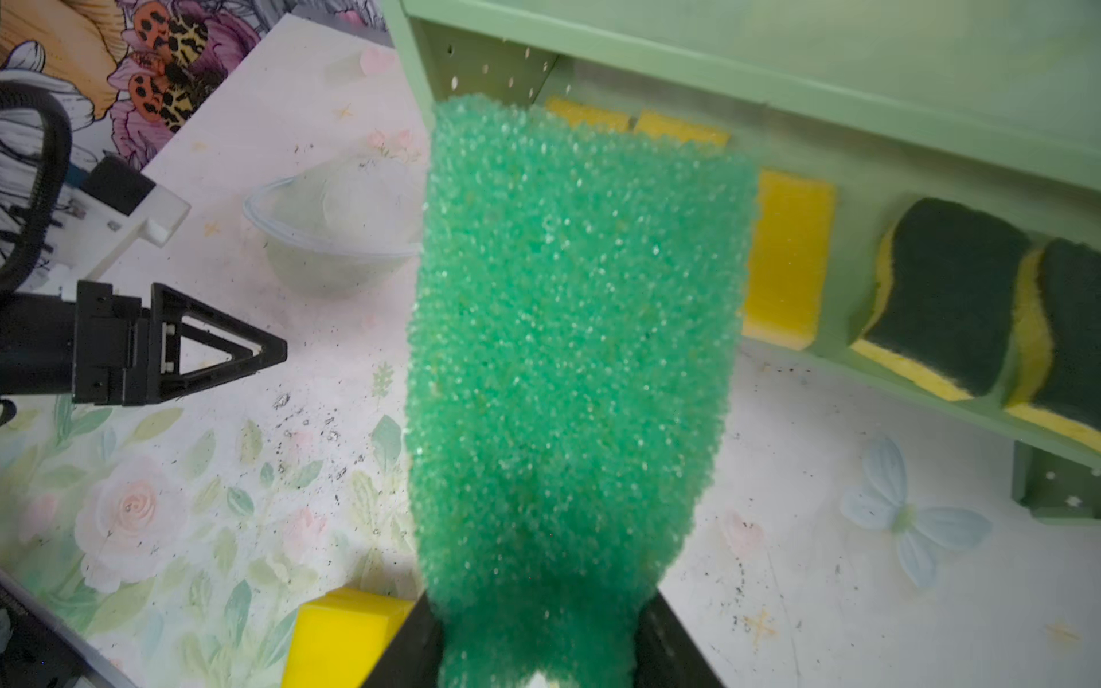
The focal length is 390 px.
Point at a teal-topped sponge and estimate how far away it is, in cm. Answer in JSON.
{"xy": [575, 328], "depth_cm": 6.8}
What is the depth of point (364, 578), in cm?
34.5
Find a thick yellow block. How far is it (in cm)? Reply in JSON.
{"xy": [789, 254], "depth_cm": 25.0}
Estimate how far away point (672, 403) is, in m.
0.07
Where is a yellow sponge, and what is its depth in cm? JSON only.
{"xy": [346, 626], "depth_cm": 28.4}
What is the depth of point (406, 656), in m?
0.07
